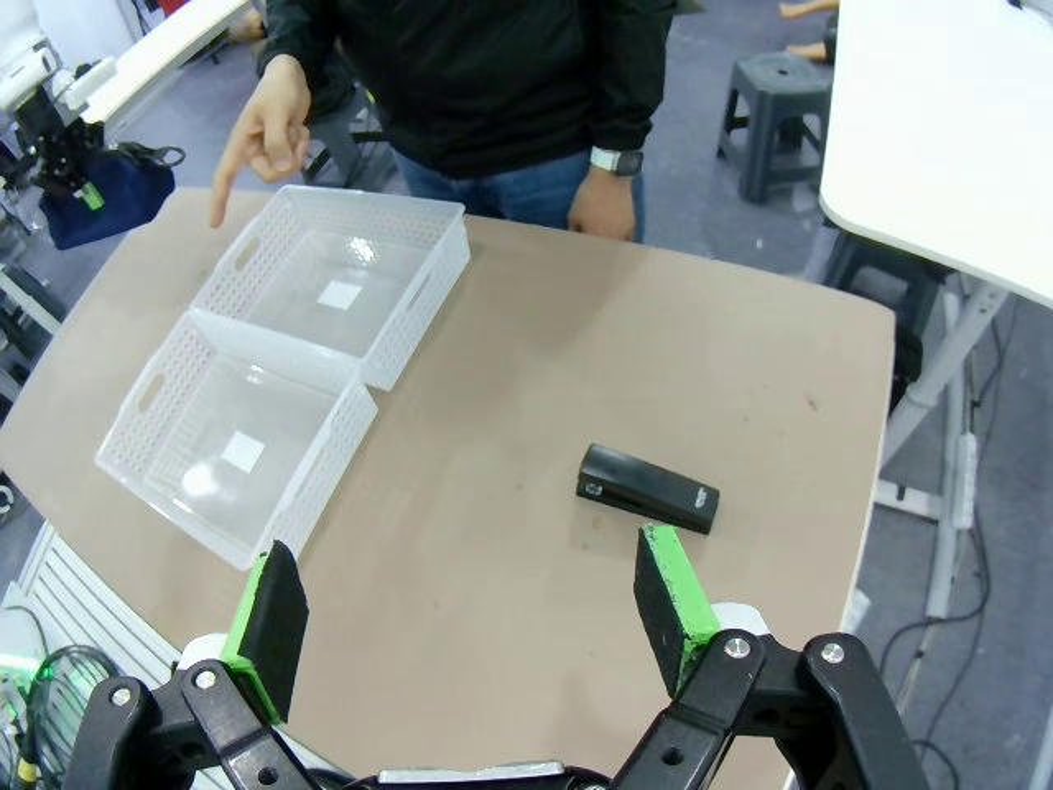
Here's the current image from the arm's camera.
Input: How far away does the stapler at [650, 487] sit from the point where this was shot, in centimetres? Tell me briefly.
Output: The z-distance from the camera to the stapler at [650, 487] is 45.4 centimetres.
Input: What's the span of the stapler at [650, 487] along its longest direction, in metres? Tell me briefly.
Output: From one end to the other, the stapler at [650, 487] is roughly 0.113 metres.
